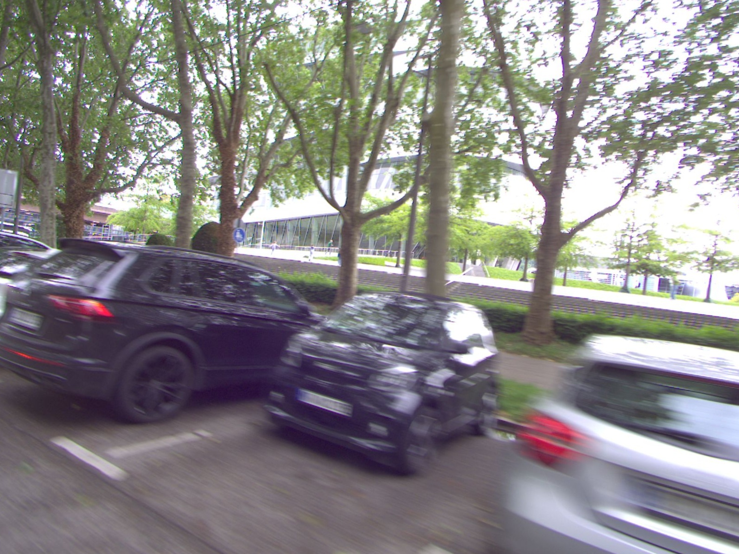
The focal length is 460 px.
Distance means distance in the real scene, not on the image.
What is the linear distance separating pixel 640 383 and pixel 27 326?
4.65 m

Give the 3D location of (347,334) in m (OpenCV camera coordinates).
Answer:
(-0.23, 0.57, 4.74)

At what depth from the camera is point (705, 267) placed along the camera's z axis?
3417cm

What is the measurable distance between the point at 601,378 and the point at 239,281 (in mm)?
4001

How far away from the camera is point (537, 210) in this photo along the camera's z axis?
136 feet

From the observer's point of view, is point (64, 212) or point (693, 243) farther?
point (693, 243)

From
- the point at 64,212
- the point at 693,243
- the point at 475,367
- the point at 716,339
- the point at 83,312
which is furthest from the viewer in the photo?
the point at 693,243

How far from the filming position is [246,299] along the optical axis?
5.36 m

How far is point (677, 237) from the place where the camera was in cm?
3431

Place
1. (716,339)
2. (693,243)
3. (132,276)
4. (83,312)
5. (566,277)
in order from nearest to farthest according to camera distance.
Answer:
1. (83,312)
2. (132,276)
3. (716,339)
4. (693,243)
5. (566,277)

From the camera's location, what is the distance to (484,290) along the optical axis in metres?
26.5

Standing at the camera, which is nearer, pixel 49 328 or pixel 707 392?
pixel 707 392

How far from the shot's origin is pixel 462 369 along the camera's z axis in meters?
4.46

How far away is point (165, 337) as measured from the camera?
427 centimetres

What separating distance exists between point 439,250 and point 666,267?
4563cm

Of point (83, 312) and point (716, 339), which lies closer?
point (83, 312)

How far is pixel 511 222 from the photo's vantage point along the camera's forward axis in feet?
115

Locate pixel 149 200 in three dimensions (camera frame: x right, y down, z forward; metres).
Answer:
(-29.70, -10.00, 63.33)

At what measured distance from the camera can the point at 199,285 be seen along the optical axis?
4.87m

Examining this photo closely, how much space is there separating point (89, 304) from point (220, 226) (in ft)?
58.9

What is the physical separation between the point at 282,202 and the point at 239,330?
25.6 meters

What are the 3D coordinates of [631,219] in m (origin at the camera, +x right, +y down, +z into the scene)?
(17.47, -3.67, 29.79)

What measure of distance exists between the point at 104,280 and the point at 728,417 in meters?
4.91
